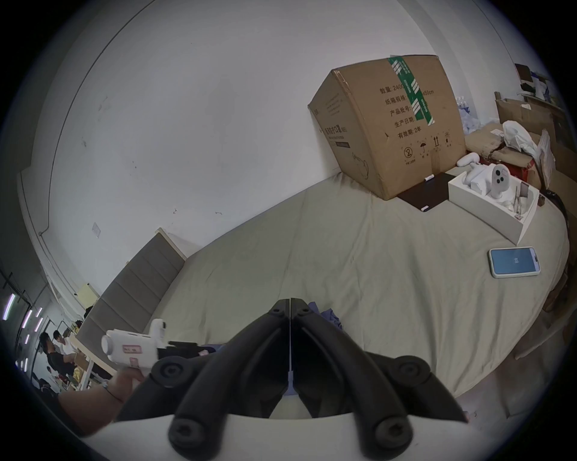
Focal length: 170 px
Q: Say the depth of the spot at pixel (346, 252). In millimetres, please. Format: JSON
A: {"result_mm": 472}
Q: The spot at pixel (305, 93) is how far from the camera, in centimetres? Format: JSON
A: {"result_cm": 85.5}
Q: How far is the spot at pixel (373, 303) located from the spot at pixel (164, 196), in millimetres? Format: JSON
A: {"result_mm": 1509}
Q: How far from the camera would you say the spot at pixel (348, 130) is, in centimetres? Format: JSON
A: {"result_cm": 57.5}
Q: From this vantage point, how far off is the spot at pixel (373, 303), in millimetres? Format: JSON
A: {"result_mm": 307}
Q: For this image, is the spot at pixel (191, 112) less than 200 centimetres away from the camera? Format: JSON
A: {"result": true}
